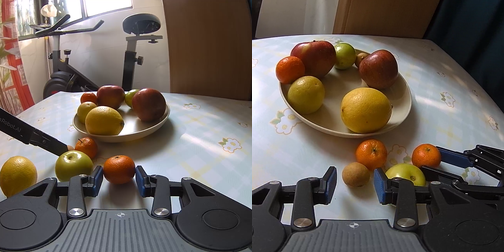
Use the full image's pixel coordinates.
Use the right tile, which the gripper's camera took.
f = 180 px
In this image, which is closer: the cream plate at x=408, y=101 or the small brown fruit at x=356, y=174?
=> The small brown fruit.
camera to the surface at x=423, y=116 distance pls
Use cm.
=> Approx. 29.1 centimetres.
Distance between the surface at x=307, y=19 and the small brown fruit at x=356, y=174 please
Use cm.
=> Approx. 94.8 centimetres.
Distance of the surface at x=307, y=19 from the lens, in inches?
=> Approx. 30.6 inches.
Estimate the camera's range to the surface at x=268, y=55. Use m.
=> Approx. 0.268 metres.
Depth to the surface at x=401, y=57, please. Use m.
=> Approx. 0.398 metres.
